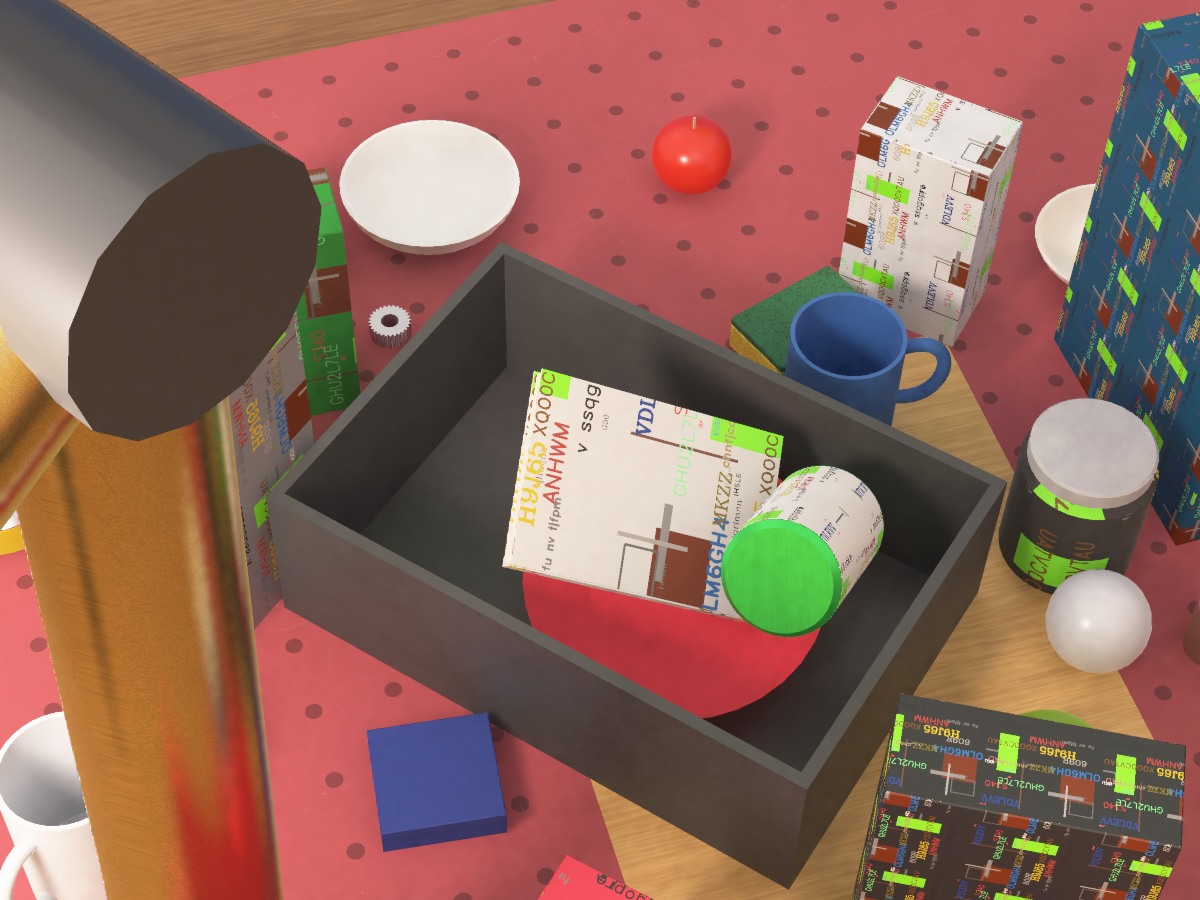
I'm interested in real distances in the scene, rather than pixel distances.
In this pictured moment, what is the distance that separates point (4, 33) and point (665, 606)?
80.2 cm

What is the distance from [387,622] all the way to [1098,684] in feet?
1.508

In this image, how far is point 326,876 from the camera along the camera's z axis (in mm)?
1310

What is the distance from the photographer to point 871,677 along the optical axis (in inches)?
49.72

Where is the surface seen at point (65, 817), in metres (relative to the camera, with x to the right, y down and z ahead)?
(-0.326, 0.224, 1.324)

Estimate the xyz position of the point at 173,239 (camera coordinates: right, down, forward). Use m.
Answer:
(-0.123, -0.061, 0.625)

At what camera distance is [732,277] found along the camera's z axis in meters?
1.625

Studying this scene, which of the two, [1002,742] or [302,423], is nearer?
[1002,742]

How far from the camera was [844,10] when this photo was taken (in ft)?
5.965

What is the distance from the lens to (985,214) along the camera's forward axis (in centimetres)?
149.3

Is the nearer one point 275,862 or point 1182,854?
point 275,862

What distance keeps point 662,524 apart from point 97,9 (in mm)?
1705

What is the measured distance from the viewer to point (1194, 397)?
1401mm

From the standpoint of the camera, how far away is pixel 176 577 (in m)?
0.759

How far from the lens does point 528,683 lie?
1314 mm

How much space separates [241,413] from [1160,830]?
0.567 meters
